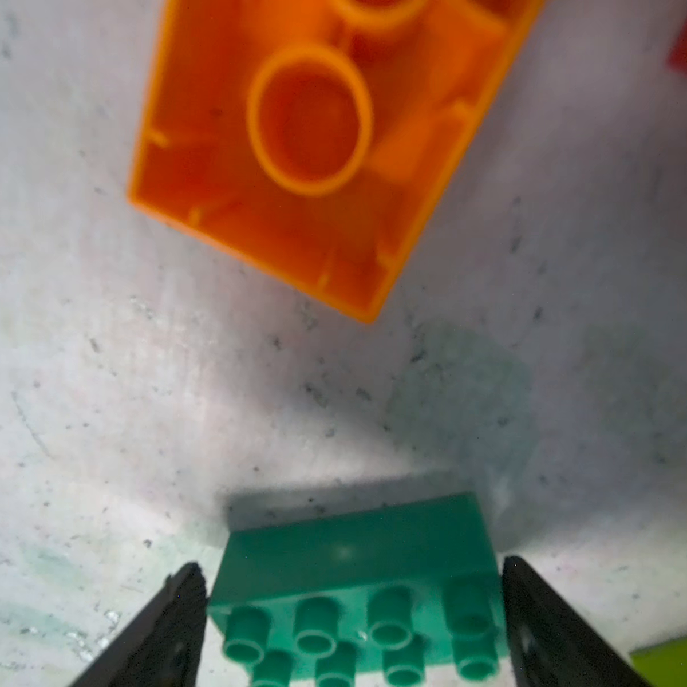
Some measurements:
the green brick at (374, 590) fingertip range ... 1.9 centimeters
